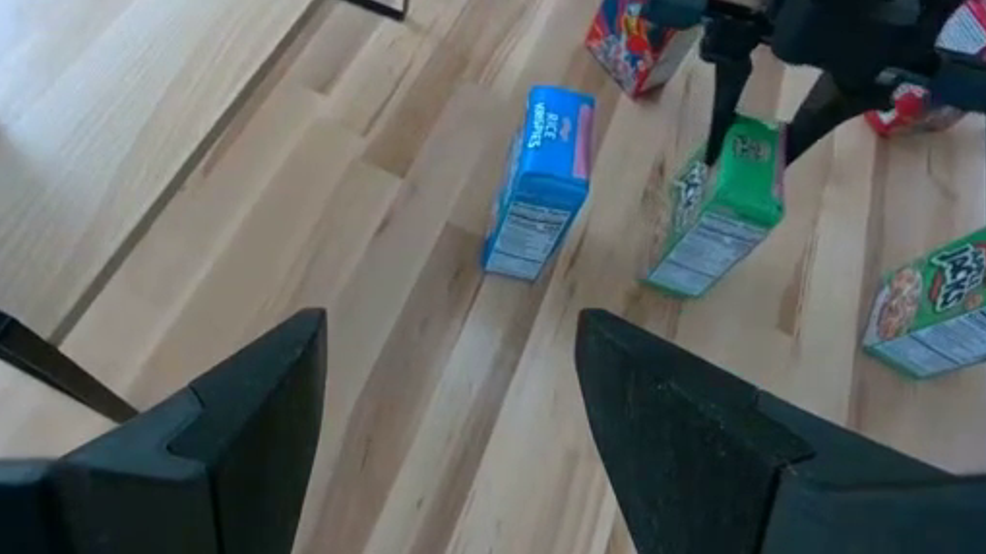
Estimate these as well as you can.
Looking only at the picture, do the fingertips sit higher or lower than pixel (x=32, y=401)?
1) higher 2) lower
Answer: 1
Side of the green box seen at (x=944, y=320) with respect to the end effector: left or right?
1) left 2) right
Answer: 2
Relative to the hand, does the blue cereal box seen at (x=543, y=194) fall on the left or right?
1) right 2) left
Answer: 1
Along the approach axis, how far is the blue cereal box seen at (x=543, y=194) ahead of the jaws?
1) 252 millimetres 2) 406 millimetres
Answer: 1
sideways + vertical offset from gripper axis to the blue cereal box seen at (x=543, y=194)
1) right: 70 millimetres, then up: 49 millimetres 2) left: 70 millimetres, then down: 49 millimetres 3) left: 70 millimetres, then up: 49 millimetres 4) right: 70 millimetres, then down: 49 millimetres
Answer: 4
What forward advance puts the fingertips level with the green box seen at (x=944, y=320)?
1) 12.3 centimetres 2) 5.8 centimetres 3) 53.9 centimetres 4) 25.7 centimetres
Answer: 4
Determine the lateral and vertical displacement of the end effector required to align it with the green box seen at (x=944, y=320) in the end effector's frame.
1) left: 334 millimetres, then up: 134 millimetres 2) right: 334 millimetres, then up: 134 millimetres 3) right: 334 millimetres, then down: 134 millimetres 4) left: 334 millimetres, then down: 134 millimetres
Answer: 3
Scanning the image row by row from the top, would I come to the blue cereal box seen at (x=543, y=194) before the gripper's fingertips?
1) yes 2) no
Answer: 1
